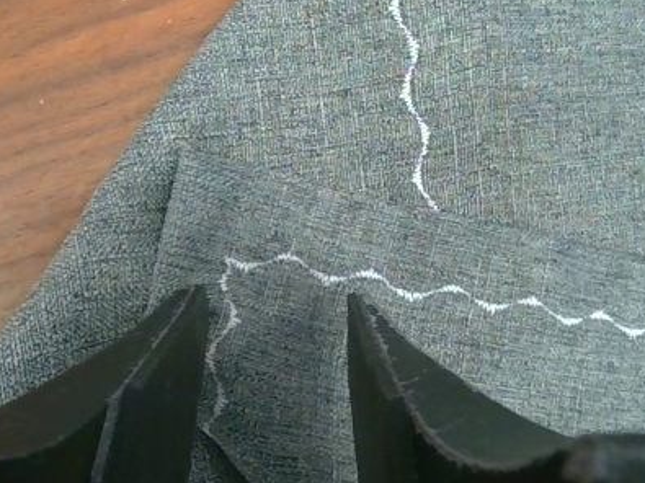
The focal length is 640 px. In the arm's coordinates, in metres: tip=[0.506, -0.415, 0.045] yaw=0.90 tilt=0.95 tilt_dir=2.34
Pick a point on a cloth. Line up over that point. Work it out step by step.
Cloth: at (534, 36)
Where the gripper would land: (269, 306)
Error right in the picture ≈ 0.079 m
Error up in the picture ≈ 0.078 m
Picture right, in the arm's axes = (cos(yaw), sin(yaw)) = (cos(0.90), sin(0.90)) = (0.622, 0.783)
Picture up, in the arm's axes = (-sin(yaw), cos(yaw)) = (-0.783, 0.622)
Move = error right * picture right + error up * picture up = 0.079 * (0.622, 0.783) + 0.078 * (-0.783, 0.622) = (-0.012, 0.110) m
Goal = tip + move = (0.506, -0.415) + (-0.012, 0.110) = (0.494, -0.305) m
Length of the move = sqrt((-0.012)^2 + 0.110^2) = 0.111 m
Lined up already (within 0.02 m)? 0.111 >= 0.02, so no
